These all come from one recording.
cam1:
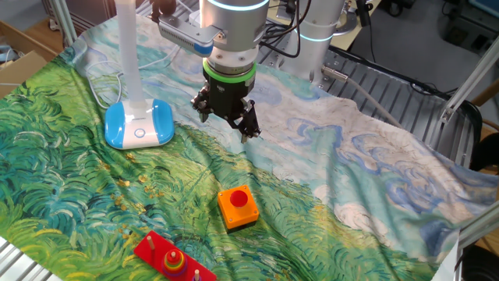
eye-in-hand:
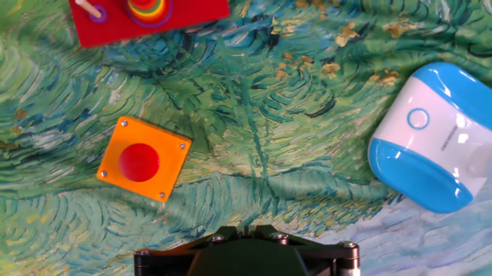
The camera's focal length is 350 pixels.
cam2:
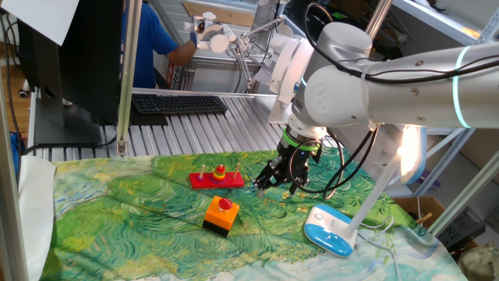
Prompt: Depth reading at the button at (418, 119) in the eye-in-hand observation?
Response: ~42.5 centimetres.

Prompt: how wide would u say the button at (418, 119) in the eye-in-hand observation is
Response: ~2.5 centimetres.

